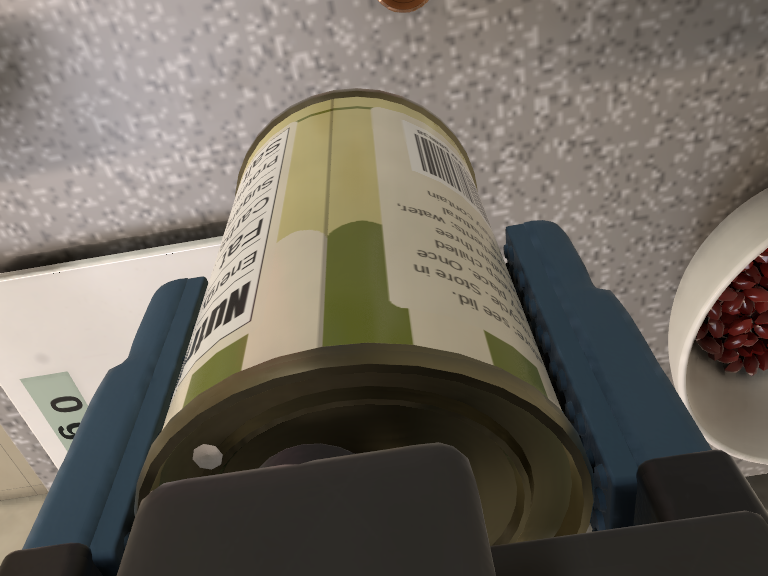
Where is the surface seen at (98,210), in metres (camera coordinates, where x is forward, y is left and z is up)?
(0.280, 0.124, 0.034)

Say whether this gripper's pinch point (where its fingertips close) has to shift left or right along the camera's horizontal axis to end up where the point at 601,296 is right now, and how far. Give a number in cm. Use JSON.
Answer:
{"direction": "right", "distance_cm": 3.8}

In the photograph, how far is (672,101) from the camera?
0.265m

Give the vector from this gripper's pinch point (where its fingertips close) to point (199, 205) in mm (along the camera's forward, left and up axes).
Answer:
(153, 76, 36)

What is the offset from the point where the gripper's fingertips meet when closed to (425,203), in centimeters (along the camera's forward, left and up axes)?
(-2.9, -1.1, 1.3)

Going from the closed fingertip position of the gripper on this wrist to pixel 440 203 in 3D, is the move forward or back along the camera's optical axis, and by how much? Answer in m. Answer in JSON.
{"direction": "back", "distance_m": 0.026}

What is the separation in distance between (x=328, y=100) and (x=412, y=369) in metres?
0.086

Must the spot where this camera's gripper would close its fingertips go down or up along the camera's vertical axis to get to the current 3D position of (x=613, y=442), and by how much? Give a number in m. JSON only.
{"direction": "down", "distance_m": 0.019}

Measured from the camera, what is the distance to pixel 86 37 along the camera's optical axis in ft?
0.787

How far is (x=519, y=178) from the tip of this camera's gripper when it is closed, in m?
0.173

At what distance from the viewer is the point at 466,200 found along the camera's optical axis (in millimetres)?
112

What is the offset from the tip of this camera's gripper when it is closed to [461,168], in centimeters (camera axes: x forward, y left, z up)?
(0.0, -2.0, 2.4)

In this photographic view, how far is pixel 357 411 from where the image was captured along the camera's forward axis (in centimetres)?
7.3

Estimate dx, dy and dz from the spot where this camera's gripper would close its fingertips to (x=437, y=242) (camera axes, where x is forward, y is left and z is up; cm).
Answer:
(-3.8, -1.2, 0.6)

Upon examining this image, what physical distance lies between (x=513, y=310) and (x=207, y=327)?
0.041 m

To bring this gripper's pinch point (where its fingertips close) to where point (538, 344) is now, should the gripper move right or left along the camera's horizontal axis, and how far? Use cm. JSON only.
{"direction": "right", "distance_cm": 3.0}

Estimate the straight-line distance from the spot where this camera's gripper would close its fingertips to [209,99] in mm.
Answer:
161

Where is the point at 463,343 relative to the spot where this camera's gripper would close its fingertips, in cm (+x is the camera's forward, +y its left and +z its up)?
(-5.6, -1.3, -0.6)

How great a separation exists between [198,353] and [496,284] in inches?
1.63

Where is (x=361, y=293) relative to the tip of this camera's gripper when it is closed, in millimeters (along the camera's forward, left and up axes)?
(-52, -2, -1)
